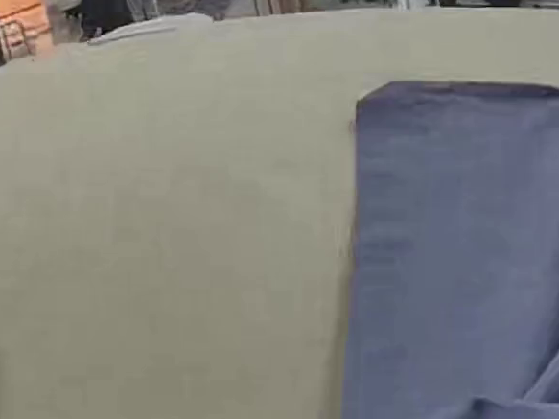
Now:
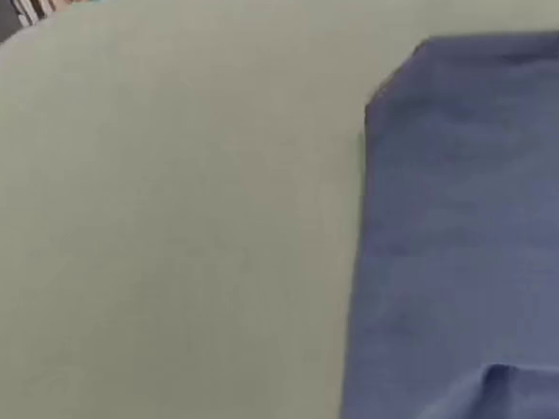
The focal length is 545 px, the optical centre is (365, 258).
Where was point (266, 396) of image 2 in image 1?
[315, 207]
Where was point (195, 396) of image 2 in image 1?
[272, 209]
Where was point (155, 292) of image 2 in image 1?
[232, 178]
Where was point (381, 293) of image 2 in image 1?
[373, 175]
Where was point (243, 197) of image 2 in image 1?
[280, 144]
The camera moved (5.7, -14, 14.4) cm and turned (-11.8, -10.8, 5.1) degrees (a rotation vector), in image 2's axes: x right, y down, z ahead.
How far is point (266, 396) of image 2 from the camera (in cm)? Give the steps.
In image 1: (315, 207)
Lens distortion: small
With the camera's turn undone = (315, 207) rotated by (11.8, 10.8, -5.1) degrees = (409, 90)
Parallax in y = 90 - 396 = -306 px
Pixels from centre = 90 - 258 = -168 px
Depth = (focal length * move down - pixels from centre * move ahead) / parallax = (545 * (-14) - (-168) * 14.4) / (-306) = (-7630 - (-2419.2)) / (-306) = -5210.8 / (-306) = 17.0 cm
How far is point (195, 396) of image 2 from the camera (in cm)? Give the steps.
In image 1: (272, 209)
Lens distortion: too large to triangulate
Depth ~ 17.5 cm
